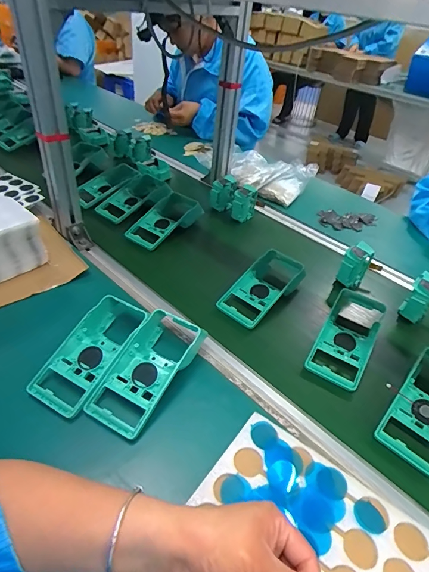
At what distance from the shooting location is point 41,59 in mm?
567

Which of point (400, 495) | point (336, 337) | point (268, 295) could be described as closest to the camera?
point (400, 495)

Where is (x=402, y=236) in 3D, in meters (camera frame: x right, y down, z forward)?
(0.502, -0.131, 0.967)

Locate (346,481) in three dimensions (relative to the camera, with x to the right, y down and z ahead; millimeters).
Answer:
(154, 228, 423)

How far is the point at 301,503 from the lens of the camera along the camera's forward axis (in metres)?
0.40

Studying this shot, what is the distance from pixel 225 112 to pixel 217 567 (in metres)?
0.94

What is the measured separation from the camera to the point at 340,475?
428 mm

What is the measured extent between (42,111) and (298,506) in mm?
748

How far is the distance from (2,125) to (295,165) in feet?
3.54

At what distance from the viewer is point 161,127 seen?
148.0 centimetres

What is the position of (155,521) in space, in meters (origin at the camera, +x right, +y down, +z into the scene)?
(-0.043, 0.173, 0.266)

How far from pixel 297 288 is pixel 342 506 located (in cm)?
40.0

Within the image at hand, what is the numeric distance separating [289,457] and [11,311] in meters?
0.48

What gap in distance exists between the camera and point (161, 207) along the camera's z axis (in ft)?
2.85

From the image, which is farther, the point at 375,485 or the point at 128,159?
the point at 128,159

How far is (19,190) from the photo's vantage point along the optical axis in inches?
33.63

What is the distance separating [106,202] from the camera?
0.90 metres

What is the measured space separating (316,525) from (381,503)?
8.6 cm

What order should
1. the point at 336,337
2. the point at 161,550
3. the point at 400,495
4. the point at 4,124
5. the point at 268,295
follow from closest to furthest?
1. the point at 161,550
2. the point at 400,495
3. the point at 336,337
4. the point at 268,295
5. the point at 4,124

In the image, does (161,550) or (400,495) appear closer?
(161,550)

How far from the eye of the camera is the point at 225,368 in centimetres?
54.9

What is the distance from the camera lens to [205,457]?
1.411ft

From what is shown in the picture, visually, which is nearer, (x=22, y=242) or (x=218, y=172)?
(x=22, y=242)
